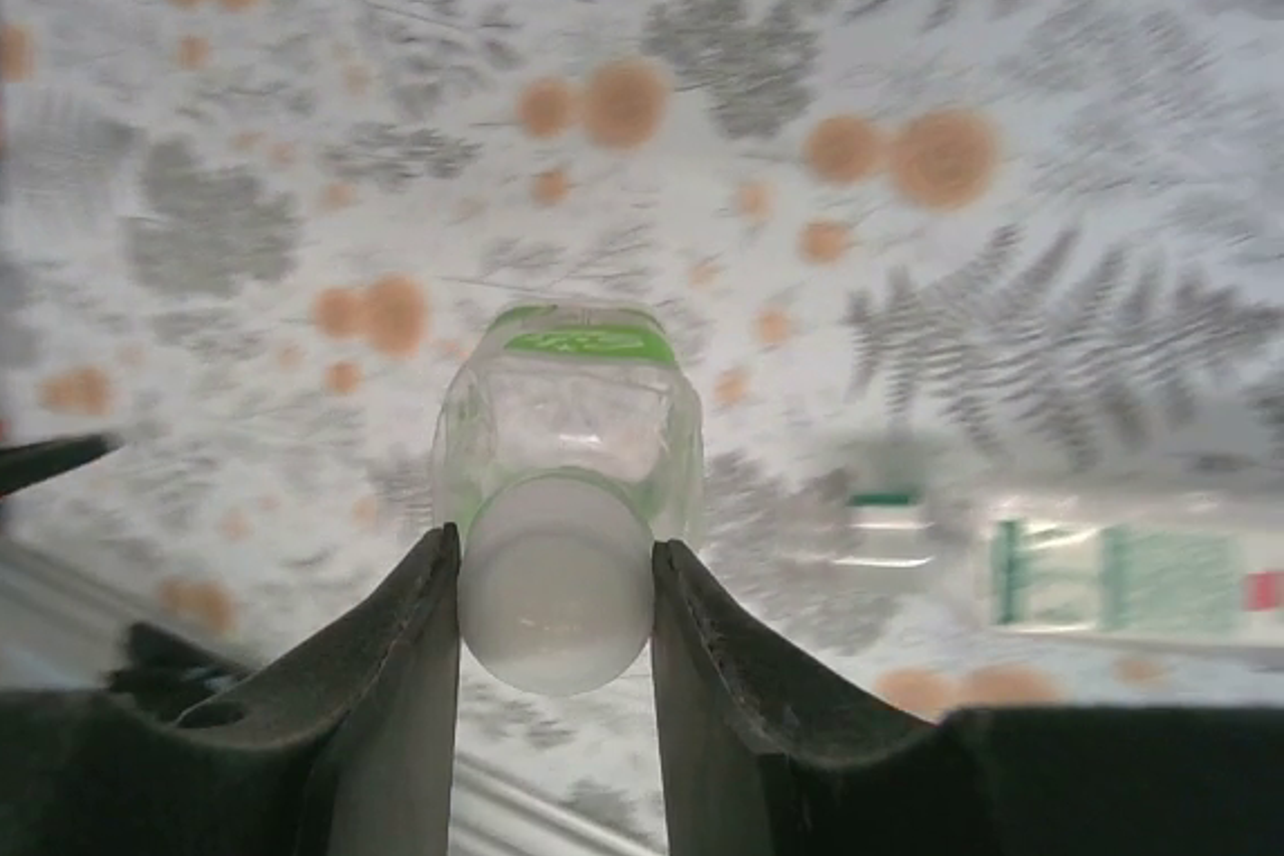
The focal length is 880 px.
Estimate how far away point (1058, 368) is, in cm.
35.5
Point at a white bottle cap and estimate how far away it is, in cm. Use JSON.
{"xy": [554, 585], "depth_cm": 14.6}
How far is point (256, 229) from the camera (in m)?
0.535
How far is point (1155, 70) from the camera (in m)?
0.323
